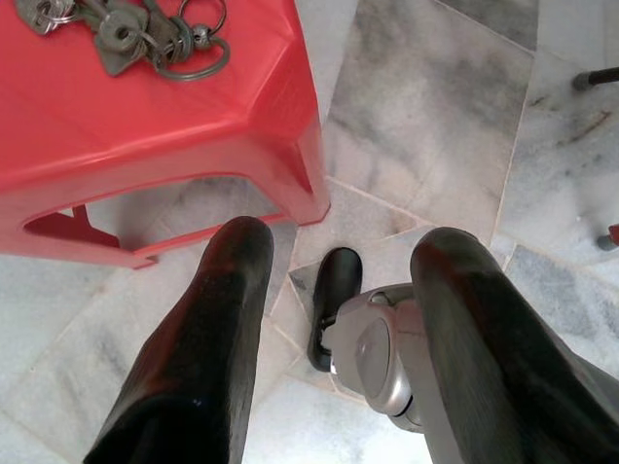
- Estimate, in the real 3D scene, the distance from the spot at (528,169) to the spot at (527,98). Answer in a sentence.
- In the real scene, the spot at (528,169) and the spot at (527,98) are separated by 0.123 m, point to point.
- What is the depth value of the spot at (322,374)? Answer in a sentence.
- Along the camera's viewing axis, the spot at (322,374) is 0.642 m out.
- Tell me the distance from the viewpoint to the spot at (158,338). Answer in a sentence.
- From the viewpoint of this photo, the spot at (158,338) is 0.063 m away.
